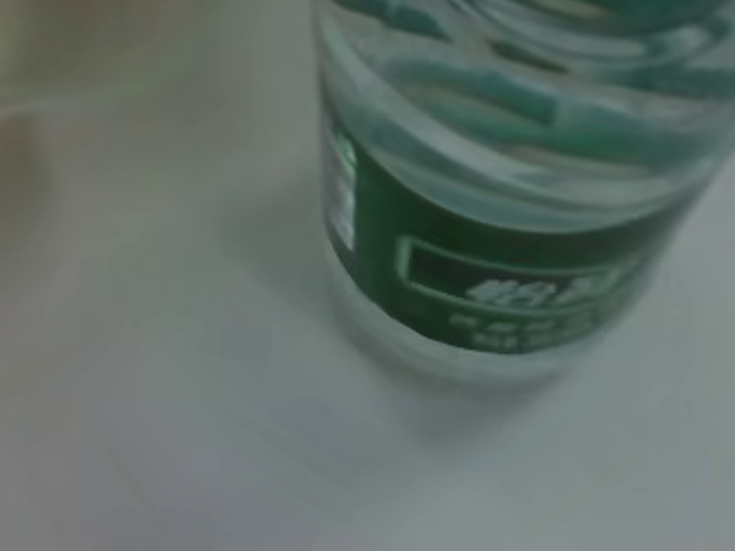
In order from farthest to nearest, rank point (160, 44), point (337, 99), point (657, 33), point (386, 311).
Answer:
point (160, 44)
point (386, 311)
point (337, 99)
point (657, 33)

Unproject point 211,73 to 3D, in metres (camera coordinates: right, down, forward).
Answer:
(-0.031, -0.041, 0.266)

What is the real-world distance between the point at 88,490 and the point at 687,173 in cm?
12.8

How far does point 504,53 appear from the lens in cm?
14.0

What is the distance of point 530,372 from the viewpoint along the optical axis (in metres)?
0.229

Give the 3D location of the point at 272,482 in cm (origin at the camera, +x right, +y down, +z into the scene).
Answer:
(-1.7, 3.7, 23.9)

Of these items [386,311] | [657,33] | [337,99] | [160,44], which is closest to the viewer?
[657,33]

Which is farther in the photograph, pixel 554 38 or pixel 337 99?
pixel 337 99

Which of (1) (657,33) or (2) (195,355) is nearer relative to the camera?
(1) (657,33)

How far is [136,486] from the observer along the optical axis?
9.39 inches

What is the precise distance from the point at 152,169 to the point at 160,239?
0.049 ft

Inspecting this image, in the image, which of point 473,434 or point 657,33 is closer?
point 657,33

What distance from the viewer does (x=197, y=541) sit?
236mm

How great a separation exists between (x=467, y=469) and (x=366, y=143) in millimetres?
89

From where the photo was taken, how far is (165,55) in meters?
0.260

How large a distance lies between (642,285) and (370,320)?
1.88 inches

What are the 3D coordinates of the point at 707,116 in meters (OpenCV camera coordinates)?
(0.037, -0.017, 0.145)

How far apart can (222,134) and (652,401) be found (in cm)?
9.7

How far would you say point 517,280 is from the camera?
18.6 cm

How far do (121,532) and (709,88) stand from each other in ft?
0.459

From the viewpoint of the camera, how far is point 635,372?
24.7 cm

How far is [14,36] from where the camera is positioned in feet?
0.861

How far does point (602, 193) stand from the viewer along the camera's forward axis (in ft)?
0.520
